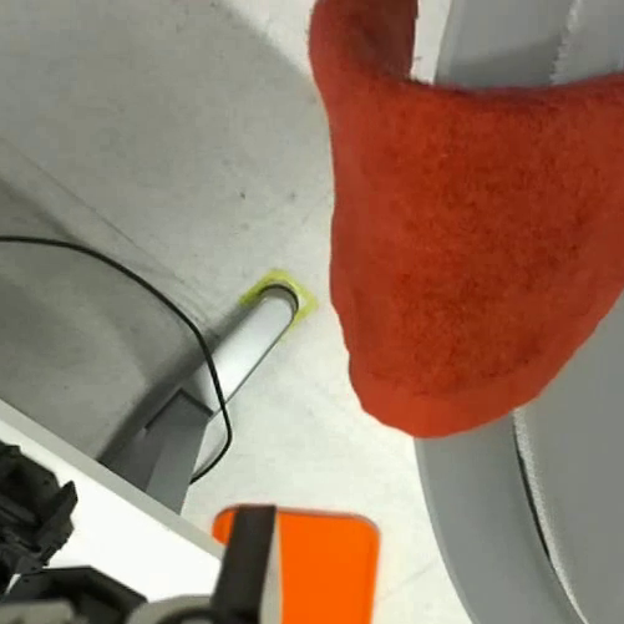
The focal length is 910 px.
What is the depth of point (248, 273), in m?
1.411
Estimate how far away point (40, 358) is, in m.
1.506
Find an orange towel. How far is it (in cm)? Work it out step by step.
Location: (510, 186)
Endpoints: (421, 435), (507, 88)
Size in the image = sqrt((507 - 421)**2 + (435 - 88)**2) = 357 px
Real size ~ 11.6 cm
Depth = focal length * real size / size in the image = 910 * 11.6 / 357 = 29.6 cm
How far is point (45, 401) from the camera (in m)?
1.553
